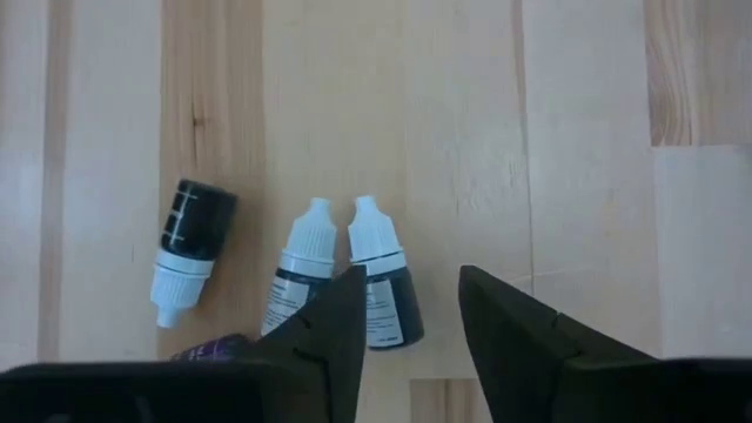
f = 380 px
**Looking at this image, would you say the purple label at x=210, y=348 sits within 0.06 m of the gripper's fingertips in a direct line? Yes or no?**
no

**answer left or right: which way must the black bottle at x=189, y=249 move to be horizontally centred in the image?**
right

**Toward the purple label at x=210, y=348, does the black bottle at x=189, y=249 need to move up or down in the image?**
down

